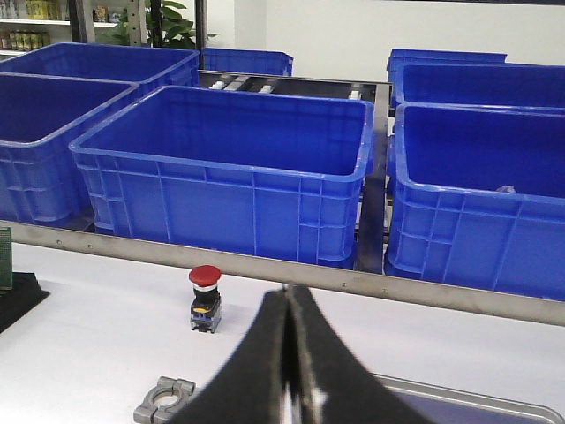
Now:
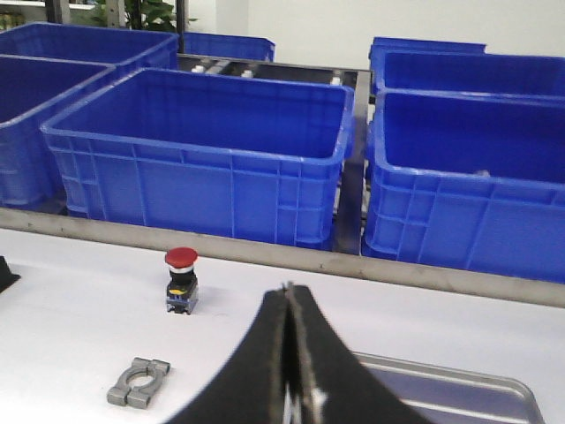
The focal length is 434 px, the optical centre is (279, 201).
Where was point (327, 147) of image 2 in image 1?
[347, 164]
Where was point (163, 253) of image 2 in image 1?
[188, 271]
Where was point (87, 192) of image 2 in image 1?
[114, 209]
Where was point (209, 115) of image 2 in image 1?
[230, 131]
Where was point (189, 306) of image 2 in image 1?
[213, 324]
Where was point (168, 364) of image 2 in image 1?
[193, 384]
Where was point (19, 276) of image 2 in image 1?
[49, 293]
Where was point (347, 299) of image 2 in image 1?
[370, 318]
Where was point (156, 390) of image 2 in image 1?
hidden
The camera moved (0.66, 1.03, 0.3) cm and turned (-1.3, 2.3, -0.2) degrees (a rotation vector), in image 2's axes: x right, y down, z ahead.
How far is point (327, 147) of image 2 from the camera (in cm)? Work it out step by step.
Match in image 1: (347, 164)
Lens distortion: small
Without the rotation = (347, 164) rotated by (1.3, -2.3, 0.2) degrees = (330, 154)
Parallax in y = 154 - 147 = 7 px, too small to triangulate
Estimated depth ≈ 84.8 cm
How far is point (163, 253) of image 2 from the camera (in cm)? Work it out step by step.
Match in image 1: (188, 271)
Lens distortion: small
Without the rotation = (188, 271) rotated by (1.3, -2.3, 0.2) degrees = (170, 261)
Parallax in y = 261 - 253 = 8 px, too small to triangulate
Estimated depth ≈ 65.2 cm
